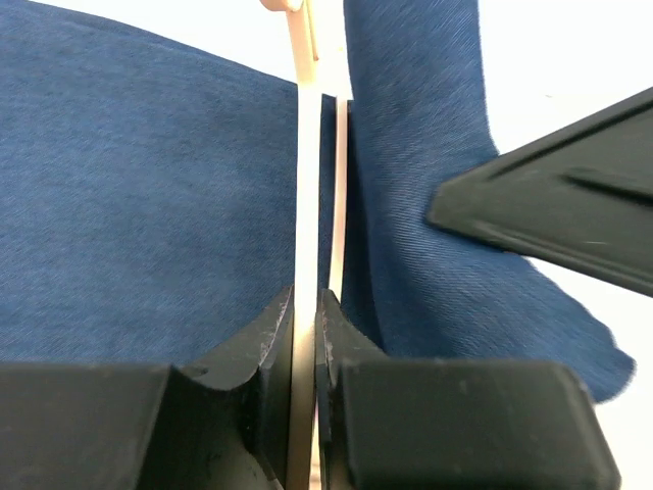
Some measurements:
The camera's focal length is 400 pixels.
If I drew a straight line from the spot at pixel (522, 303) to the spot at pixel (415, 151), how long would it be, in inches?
Roughly 2.2 inches
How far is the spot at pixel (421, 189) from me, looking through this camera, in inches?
Roughly 4.9 inches
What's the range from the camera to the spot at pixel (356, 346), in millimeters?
Roughly 90 millimeters
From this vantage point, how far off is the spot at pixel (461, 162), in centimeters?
Roughly 12.1 centimeters
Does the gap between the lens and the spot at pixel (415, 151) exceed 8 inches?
No
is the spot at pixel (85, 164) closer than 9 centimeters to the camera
No
